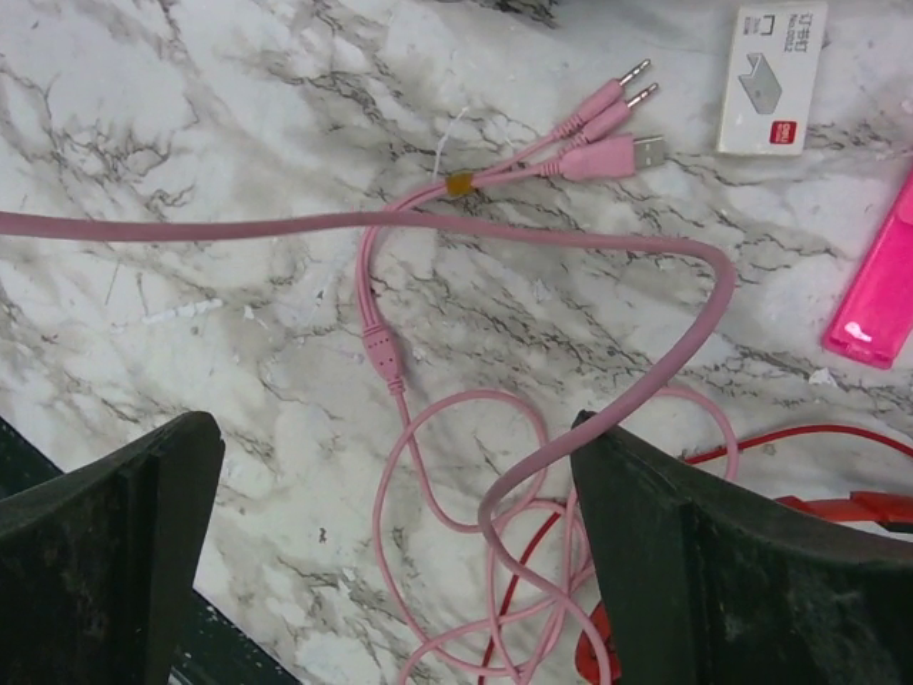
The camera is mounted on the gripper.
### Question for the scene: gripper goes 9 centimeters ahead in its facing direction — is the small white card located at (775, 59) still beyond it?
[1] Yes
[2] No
[1]

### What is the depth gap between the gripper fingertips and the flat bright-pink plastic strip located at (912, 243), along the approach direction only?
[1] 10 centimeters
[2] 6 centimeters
[1]

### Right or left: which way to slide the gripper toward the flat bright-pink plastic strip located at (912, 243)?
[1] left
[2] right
[2]

